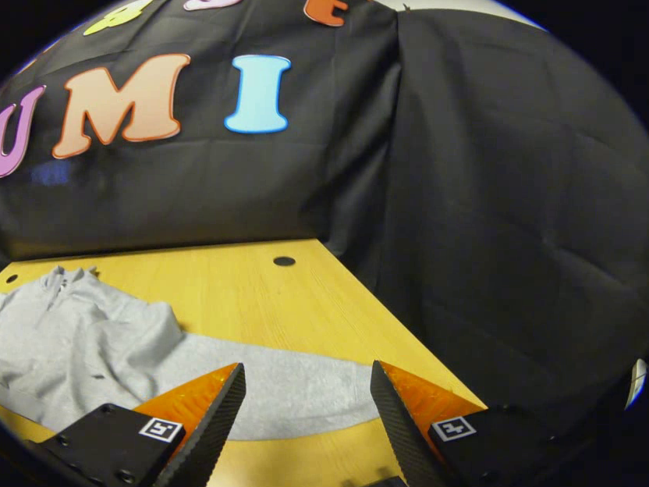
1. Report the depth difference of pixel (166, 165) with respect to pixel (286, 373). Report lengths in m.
0.303
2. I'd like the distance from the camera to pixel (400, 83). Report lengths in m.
0.838
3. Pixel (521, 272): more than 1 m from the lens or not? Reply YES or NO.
NO
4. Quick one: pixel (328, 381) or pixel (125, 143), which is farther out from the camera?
pixel (125, 143)
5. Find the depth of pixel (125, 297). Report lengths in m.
0.352
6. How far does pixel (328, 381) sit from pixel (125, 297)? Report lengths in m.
0.400
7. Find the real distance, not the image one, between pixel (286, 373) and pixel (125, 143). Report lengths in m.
0.768
